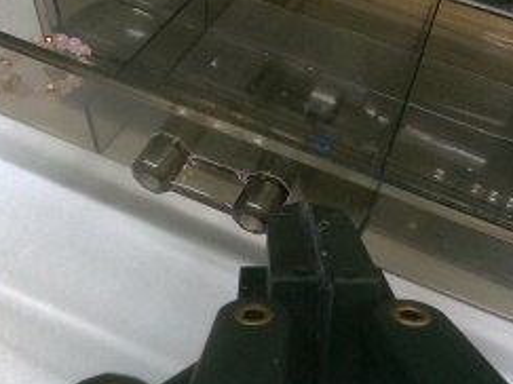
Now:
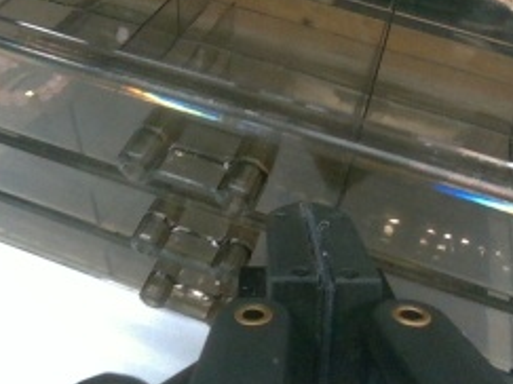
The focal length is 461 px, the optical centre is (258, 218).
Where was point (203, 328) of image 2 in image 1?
hidden
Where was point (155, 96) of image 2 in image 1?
moved
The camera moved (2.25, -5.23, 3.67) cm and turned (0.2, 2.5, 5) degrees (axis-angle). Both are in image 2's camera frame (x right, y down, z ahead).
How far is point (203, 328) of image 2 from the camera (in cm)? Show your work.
Same point in image 1: hidden, so can't triangulate
Estimated depth ~ 17.7 cm
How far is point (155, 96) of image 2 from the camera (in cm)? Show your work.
Same point in image 1: it moved, so can't triangulate
Estimated depth ~ 10.4 cm
